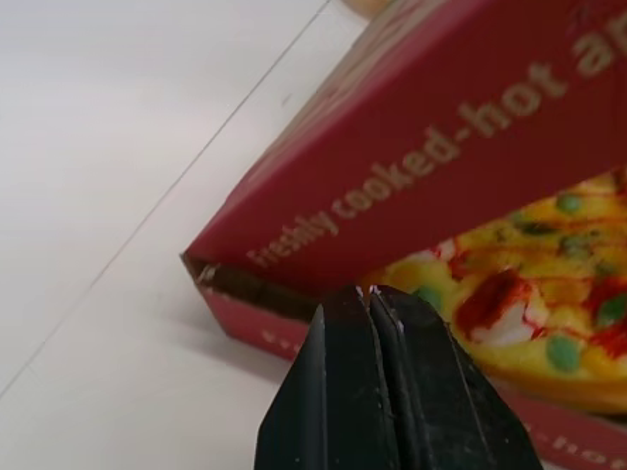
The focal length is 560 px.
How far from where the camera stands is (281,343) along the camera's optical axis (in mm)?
197

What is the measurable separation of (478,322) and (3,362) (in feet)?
0.61

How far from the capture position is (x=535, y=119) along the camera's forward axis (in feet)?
0.33

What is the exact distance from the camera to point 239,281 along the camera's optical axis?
0.19 metres

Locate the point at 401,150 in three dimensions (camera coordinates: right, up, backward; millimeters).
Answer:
(19, 18, -121)

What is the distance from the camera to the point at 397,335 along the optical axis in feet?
0.24

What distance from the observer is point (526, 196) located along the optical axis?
0.385 ft

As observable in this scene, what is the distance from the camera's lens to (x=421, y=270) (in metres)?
0.21

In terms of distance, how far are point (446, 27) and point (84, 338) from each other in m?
0.20

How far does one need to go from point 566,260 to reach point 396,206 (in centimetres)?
10.9

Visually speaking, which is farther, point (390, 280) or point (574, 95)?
point (390, 280)

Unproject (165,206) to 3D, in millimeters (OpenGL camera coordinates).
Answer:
(-74, 14, -283)

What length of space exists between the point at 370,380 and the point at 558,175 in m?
0.07

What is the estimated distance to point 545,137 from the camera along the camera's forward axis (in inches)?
4.10

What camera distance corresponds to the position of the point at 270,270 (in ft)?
0.59

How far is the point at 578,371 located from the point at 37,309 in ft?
0.71

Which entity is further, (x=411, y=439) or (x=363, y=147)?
(x=363, y=147)

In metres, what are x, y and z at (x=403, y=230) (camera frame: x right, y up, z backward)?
(0.023, 0.001, -0.144)

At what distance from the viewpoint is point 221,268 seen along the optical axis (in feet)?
0.62

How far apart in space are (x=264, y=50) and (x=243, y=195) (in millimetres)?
251

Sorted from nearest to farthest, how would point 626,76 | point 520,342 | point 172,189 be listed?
point 626,76
point 520,342
point 172,189

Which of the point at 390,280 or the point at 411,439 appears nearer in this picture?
the point at 411,439

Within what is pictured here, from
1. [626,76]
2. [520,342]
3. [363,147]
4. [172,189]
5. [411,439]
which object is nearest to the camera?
[411,439]
